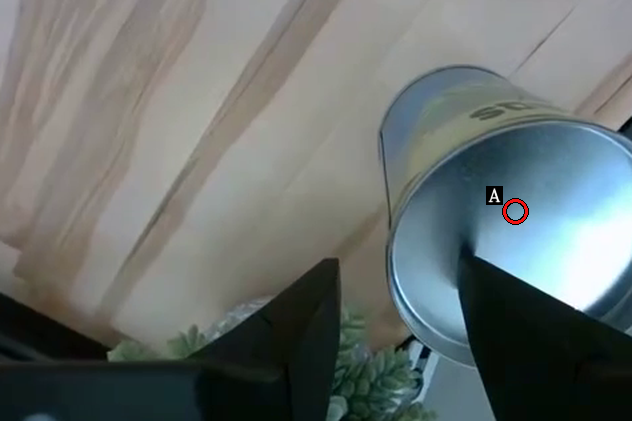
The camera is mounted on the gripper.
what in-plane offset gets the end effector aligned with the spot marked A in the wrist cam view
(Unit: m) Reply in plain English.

About 0.027 m right and 0.018 m up.

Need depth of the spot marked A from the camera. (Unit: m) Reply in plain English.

It's roughly 0.102 m from the lens.

